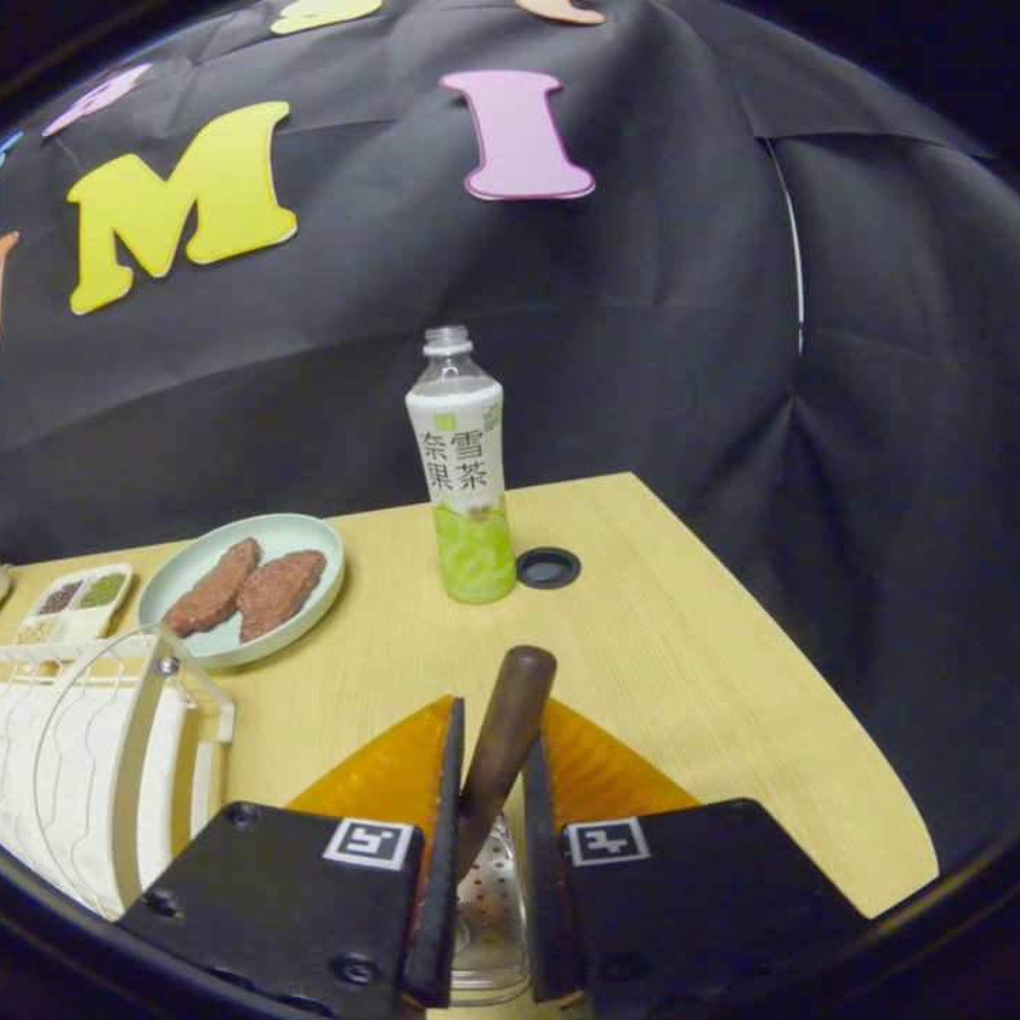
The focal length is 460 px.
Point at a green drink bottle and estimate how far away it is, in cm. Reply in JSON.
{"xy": [454, 401], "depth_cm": 24.2}
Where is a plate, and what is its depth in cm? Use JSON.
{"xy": [289, 533], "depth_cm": 41.4}
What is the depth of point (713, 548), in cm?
68.8
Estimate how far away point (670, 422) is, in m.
0.574
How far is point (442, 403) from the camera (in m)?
0.243
